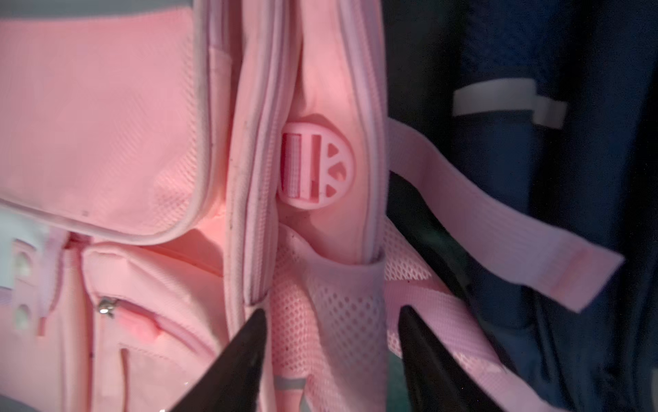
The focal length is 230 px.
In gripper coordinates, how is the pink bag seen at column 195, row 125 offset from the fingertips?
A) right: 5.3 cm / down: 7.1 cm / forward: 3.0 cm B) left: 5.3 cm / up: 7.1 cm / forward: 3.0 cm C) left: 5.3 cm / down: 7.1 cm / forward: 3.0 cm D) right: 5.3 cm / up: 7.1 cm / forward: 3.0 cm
B

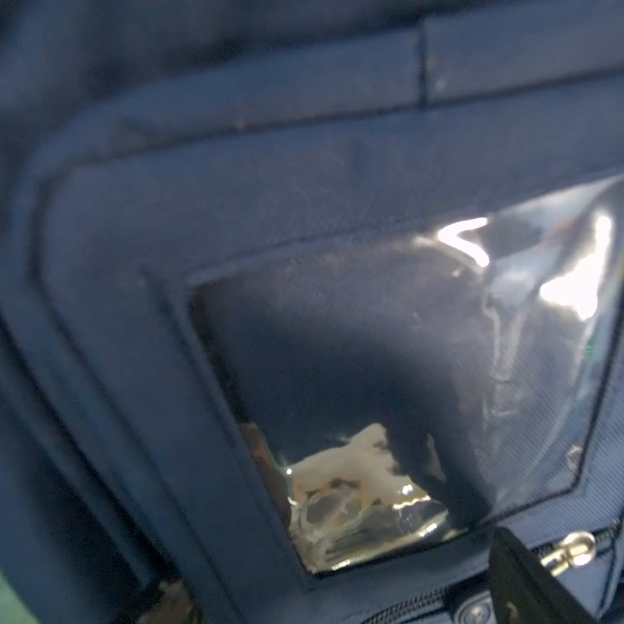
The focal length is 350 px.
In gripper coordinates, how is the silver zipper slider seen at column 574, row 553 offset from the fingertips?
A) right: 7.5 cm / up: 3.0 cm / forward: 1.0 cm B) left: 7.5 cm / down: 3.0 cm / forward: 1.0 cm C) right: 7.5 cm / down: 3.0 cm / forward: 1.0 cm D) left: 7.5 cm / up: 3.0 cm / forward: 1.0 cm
C

